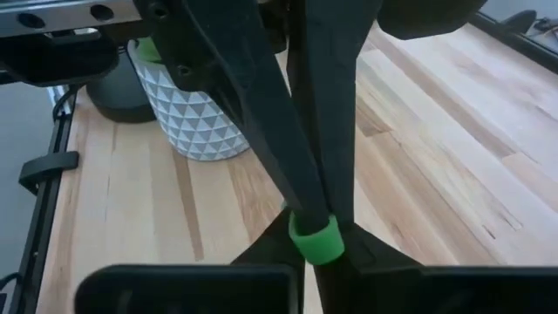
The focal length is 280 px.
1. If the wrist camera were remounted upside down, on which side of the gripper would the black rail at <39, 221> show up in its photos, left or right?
Right
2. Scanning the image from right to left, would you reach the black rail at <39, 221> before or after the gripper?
After
